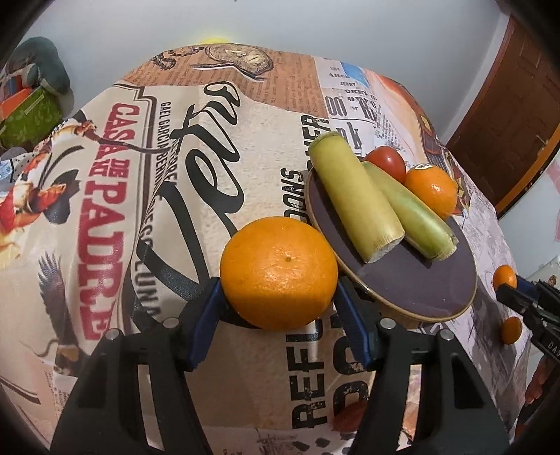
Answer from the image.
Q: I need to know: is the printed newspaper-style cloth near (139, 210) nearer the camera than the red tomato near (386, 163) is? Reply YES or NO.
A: YES.
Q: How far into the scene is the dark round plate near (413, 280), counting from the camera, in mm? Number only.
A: 144
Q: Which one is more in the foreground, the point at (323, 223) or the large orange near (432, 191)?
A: point at (323, 223)
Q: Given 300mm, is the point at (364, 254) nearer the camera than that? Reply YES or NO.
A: YES.
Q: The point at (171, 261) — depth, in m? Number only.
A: 0.116
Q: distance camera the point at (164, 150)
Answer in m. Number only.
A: 0.173
